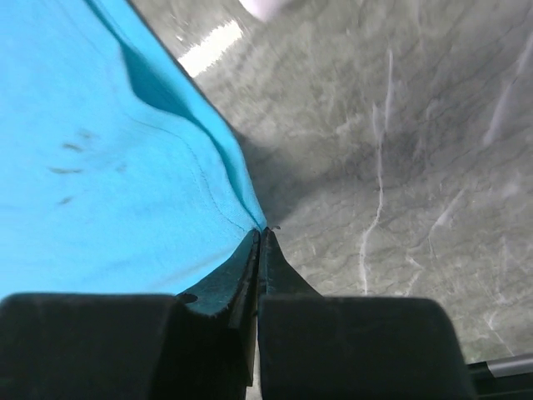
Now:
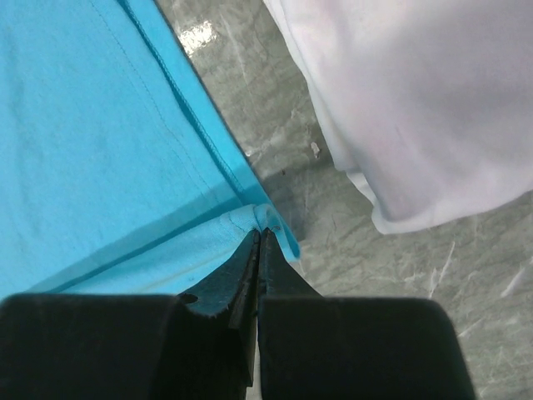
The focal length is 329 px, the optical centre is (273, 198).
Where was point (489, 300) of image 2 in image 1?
[467, 154]
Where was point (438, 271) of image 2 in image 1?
[380, 109]
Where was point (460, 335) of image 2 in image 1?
[439, 223]
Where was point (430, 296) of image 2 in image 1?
[379, 156]
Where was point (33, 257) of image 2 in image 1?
out of view
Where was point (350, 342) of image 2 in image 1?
on the gripper
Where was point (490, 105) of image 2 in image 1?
out of view
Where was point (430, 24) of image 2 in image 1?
out of view
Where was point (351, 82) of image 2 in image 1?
out of view
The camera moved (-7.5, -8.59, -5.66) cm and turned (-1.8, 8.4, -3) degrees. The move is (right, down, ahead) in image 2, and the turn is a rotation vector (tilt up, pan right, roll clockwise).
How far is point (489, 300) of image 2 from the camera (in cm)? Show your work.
Same point in image 1: (467, 154)
Lens distortion: small
Corrected for the turn = (467, 154) rotated by (1.8, -8.4, 3) degrees = (410, 155)
Shift in y = 155 - 300 = -145 px
Pixels from centre = 155 - 198 = -43 px
Depth = (focal length · move down - pixels from centre · move ahead) / shift = (329 · (-8.59) - (-43) · (-5.66)) / (-145) = (-2826.11 - 243.38) / (-145) = -3069.49 / (-145) = 21.2 cm
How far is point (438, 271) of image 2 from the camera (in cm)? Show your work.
Same point in image 1: (380, 109)
Lens distortion: small
Corrected for the turn = (380, 109) rotated by (1.8, -8.4, 3) degrees = (334, 106)
Shift in y = 106 - 271 = -165 px
Pixels from centre = 106 - 198 = -92 px
Depth = (focal length · move down - pixels from centre · move ahead) / shift = (329 · (-8.59) - (-92) · (-5.66)) / (-165) = (-2826.11 - 520.72) / (-165) = -3346.83 / (-165) = 20.3 cm
